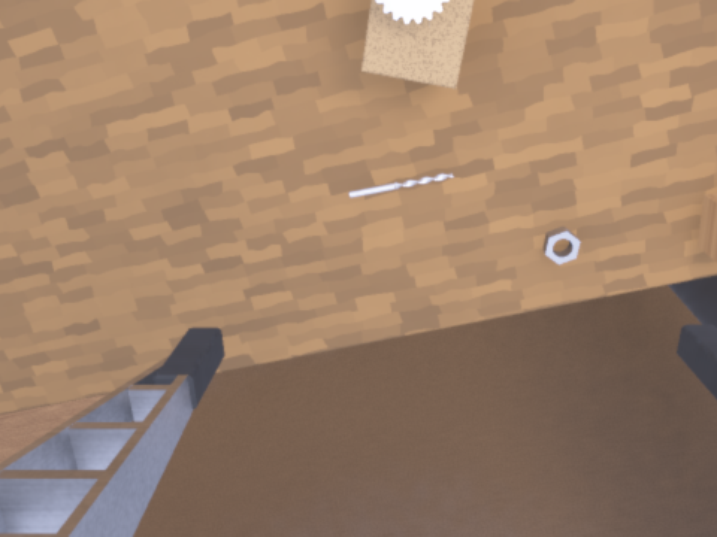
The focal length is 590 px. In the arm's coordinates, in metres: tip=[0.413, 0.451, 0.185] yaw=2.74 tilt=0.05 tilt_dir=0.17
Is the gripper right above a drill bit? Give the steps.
Drill bit: pixel (396, 185)
Where the gripper would land: (437, 129)
Gap right in the image ~ -0.025 m
Gap up in the image ~ -0.033 m
Image right, in the arm's axes = (cos(yaw), sin(yaw)) = (cos(2.74), sin(2.74)) = (-0.920, 0.391)
Image up, in the arm's axes = (-sin(yaw), cos(yaw)) = (-0.391, -0.920)
Move = gap right * image right + gap up * image up = -0.025 * (-0.920, 0.391) + (-0.033) * (-0.391, -0.920) = (0.036, 0.021) m
Target = tip + move = (0.413, 0.451) + (0.036, 0.021) = (0.449, 0.472) m
Distance to move = sqrt(0.036**2 + 0.021**2) = 0.042 m
Lined up (within 0.02 m)? 0.042 >= 0.02, so no
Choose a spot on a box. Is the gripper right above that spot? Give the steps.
Box: pixel (418, 44)
Where the gripper would land: (437, 129)
Gap right in the image ~ -0.010 m
Gap up in the image ~ 0.051 m
Image right, in the arm's axes = (cos(yaw), sin(yaw)) = (cos(2.74), sin(2.74)) = (-0.920, 0.391)
Image up, in the arm's axes = (-sin(yaw), cos(yaw)) = (-0.391, -0.920)
Move = gap right * image right + gap up * image up = -0.010 * (-0.920, 0.391) + 0.051 * (-0.391, -0.920) = (-0.011, -0.051) m
Target = tip + move = (0.413, 0.451) + (-0.011, -0.051) = (0.402, 0.400) m
Distance to move = sqrt((-0.011)**2 + (-0.051)**2) = 0.052 m
Lined up (within 0.02 m)? 0.052 >= 0.02, so no
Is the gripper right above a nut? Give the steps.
Nut: pixel (560, 254)
Where the gripper would land: (437, 129)
Gap right in the image ~ 0.078 m
Gap up in the image ~ -0.077 m
Image right, in the arm's axes = (cos(yaw), sin(yaw)) = (cos(2.74), sin(2.74)) = (-0.920, 0.391)
Image up, in the arm's axes = (-sin(yaw), cos(yaw)) = (-0.391, -0.920)
Move = gap right * image right + gap up * image up = 0.078 * (-0.920, 0.391) + (-0.077) * (-0.391, -0.920) = (-0.042, 0.101) m
Target = tip + move = (0.413, 0.451) + (-0.042, 0.101) = (0.371, 0.552) m
Distance to move = sqrt((-0.042)**2 + 0.101**2) = 0.109 m
Lined up (within 0.02 m)? 0.109 >= 0.02, so no
